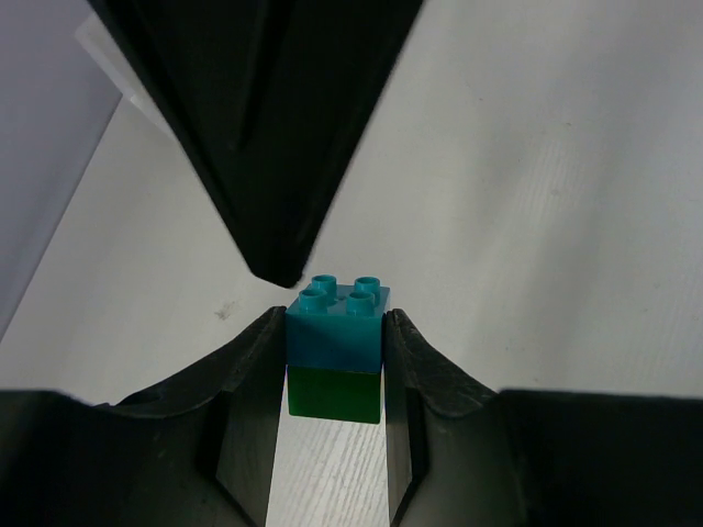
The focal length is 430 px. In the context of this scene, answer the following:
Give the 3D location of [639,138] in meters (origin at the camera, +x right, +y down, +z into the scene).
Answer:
(0.198, -0.089, 0.287)

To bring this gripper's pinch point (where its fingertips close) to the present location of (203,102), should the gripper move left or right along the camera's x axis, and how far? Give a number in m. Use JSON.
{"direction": "left", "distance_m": 0.023}

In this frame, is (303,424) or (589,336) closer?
(589,336)

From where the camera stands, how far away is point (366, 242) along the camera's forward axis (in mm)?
335

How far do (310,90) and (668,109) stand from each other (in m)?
0.311

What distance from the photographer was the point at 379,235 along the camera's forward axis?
13.12 inches

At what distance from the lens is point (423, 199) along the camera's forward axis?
329mm

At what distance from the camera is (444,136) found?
337 millimetres

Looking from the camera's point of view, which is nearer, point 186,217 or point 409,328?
point 409,328

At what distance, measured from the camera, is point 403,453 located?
7.8 centimetres

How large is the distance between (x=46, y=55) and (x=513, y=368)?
53.4cm

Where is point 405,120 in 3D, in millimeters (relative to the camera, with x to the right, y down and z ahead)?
(48, -124, 353)

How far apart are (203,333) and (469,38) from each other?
1.091 feet

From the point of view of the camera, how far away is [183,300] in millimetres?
381

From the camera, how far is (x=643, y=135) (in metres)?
0.287

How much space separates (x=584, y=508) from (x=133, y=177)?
19.60 inches

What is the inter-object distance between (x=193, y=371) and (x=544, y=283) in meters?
0.253

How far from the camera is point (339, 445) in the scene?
0.299 metres

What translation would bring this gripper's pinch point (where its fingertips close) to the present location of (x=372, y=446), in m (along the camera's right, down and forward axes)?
(0.023, 0.103, 0.142)

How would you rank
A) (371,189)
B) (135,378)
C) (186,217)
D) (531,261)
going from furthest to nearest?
(186,217)
(135,378)
(371,189)
(531,261)

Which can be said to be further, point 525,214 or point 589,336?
point 525,214

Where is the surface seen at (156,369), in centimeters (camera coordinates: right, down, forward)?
(-16.6, 8.6, 37.0)

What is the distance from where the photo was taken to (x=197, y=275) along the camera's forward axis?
1.258 ft

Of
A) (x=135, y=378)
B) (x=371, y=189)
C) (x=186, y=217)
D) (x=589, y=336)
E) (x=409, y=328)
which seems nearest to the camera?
(x=409, y=328)

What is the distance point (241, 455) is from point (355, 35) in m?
0.082

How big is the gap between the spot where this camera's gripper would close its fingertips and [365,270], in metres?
0.182

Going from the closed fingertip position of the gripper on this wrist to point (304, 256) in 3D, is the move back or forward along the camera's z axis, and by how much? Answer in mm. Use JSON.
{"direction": "back", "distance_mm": 47}
